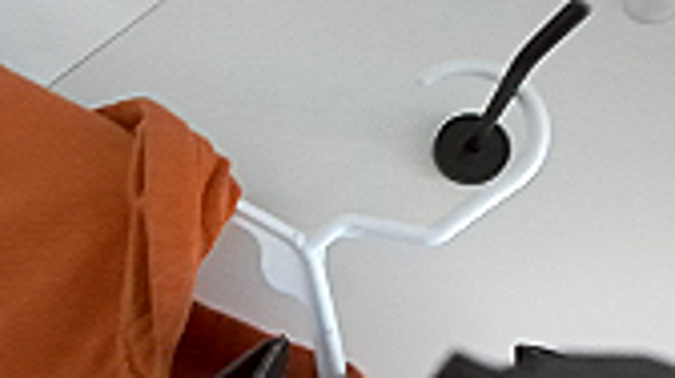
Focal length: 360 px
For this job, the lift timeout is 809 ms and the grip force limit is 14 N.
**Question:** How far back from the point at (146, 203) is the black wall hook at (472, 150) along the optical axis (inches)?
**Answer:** Approximately 4 in.

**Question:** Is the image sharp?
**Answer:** Not really, the picture looks soft and low in resolution.

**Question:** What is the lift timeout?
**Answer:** The lift timeout is 809 ms.

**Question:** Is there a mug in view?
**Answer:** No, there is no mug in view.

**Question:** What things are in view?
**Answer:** Orange fabric, white hanger, black hook, pale surface, dark gripper parts

